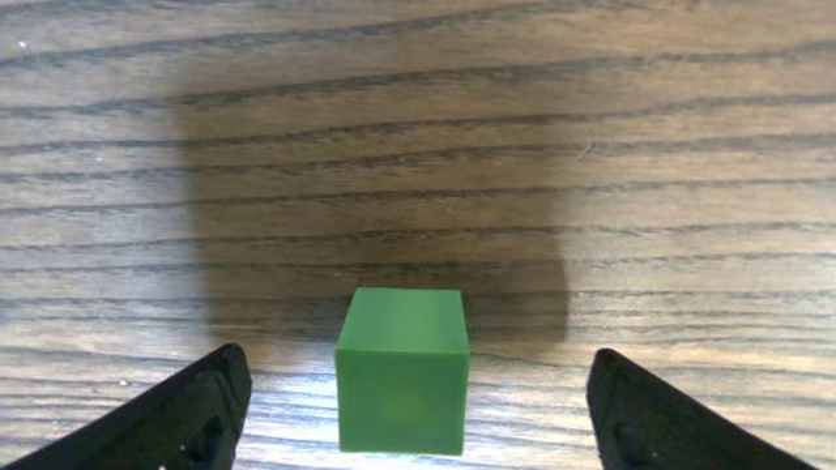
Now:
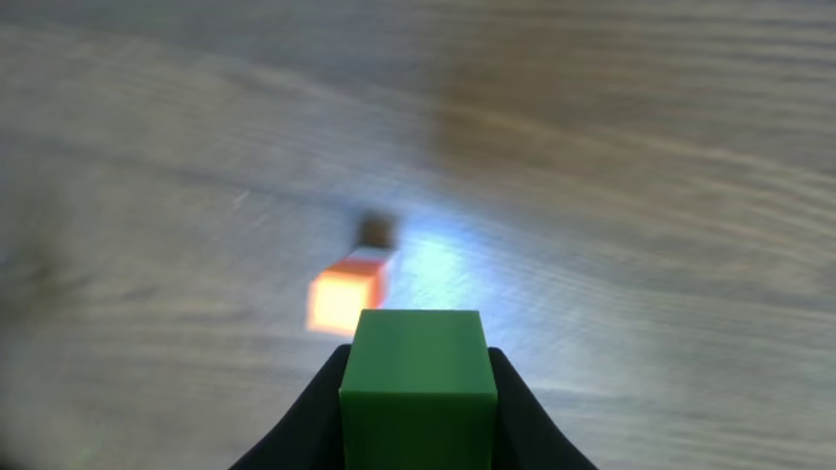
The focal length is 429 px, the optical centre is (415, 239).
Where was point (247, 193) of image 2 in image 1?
out of view
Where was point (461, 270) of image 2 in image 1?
out of view
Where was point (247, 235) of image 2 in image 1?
out of view
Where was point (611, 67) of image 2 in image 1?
[432, 203]
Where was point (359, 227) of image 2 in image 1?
out of view
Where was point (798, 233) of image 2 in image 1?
out of view
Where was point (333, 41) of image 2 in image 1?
out of view
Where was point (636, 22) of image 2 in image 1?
[472, 91]
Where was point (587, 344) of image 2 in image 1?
out of view
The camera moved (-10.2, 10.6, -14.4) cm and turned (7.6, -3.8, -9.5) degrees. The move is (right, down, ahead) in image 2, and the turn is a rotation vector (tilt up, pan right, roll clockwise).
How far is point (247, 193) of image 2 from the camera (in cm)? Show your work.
In image 1: out of view, so can't triangulate
Depth ≈ 28.2 cm
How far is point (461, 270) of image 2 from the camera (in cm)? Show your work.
In image 1: out of view, so can't triangulate
Depth ≈ 27.5 cm
